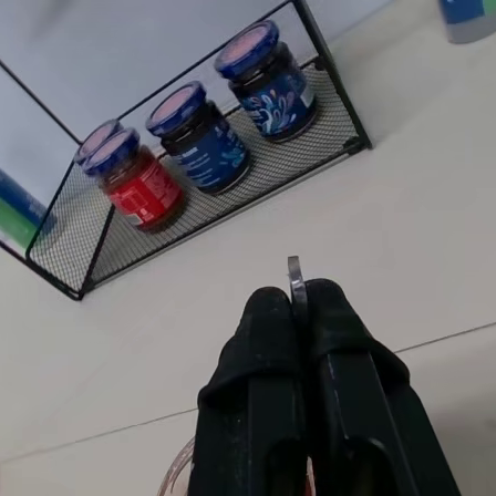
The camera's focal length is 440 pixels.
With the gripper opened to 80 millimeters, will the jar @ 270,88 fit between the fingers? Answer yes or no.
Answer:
Yes.
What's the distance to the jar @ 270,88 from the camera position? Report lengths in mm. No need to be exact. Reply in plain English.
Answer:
Estimated at 343 millimeters.
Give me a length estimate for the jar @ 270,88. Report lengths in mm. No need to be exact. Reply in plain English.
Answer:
I'd put the jar @ 270,88 at 94 millimeters.
